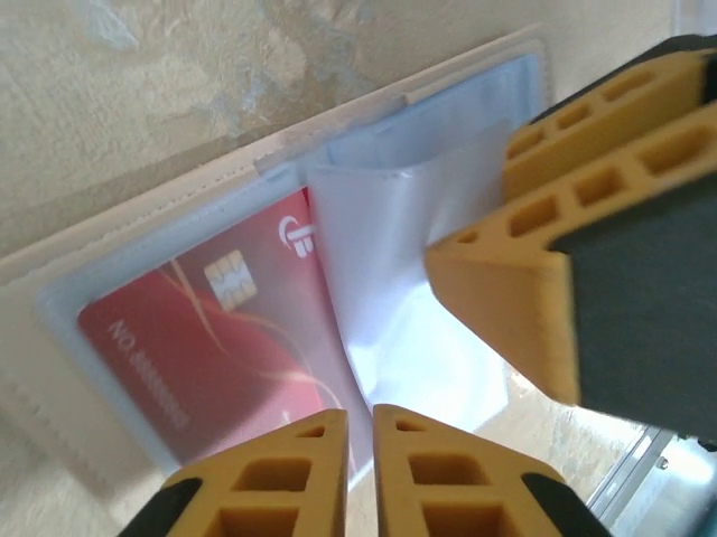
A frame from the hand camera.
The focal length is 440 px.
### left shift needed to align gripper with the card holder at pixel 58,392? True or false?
true

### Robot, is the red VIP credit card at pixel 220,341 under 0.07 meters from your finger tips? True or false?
true

